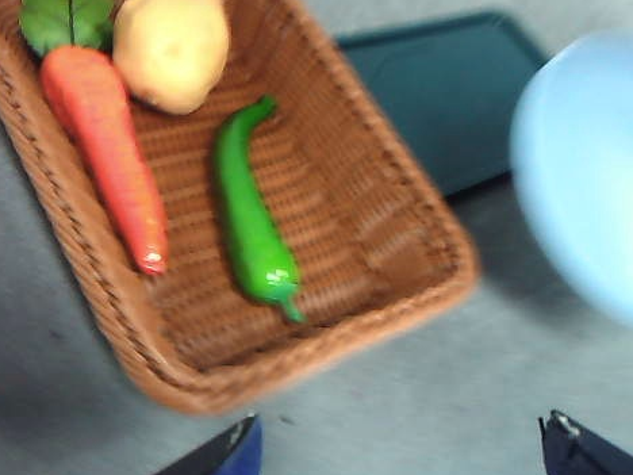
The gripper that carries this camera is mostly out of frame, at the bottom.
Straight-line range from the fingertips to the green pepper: 25 cm.
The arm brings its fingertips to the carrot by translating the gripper 16 cm left, 5 cm up and 24 cm forward.
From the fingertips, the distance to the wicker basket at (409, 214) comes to 26 cm.
